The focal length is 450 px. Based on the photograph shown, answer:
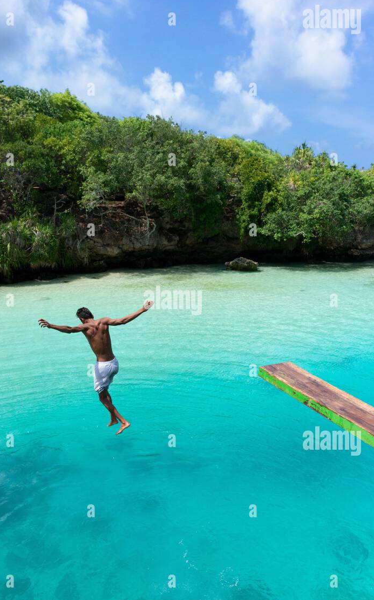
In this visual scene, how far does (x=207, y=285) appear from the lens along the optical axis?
63.8 feet

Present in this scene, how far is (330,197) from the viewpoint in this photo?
949 inches

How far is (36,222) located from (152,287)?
6675mm

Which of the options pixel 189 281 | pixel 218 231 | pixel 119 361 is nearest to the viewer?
pixel 119 361

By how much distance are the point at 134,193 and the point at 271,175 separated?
8.69 m

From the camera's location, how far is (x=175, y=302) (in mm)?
16251

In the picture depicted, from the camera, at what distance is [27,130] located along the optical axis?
73.4ft

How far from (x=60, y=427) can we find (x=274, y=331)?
6.97 m

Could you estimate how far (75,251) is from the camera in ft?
72.0

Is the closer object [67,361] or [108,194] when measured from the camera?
[67,361]

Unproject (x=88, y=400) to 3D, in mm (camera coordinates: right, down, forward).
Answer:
(-1848, 1883, 8175)

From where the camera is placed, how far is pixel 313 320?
1357cm

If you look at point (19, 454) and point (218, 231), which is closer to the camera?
point (19, 454)

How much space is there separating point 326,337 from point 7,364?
8.04m

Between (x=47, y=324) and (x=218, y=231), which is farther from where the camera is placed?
(x=218, y=231)

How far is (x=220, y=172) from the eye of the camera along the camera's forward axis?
23095 millimetres

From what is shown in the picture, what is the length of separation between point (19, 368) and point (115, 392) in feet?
8.61

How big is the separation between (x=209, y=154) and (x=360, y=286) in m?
10.2

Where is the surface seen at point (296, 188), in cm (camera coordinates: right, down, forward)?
(633, -643, 2644)

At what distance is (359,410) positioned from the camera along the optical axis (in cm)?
684

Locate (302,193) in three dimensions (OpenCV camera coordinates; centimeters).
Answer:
(627, -575, 2485)

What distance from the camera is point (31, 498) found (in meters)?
5.42

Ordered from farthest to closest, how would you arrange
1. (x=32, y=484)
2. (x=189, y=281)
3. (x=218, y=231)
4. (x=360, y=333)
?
(x=218, y=231) → (x=189, y=281) → (x=360, y=333) → (x=32, y=484)
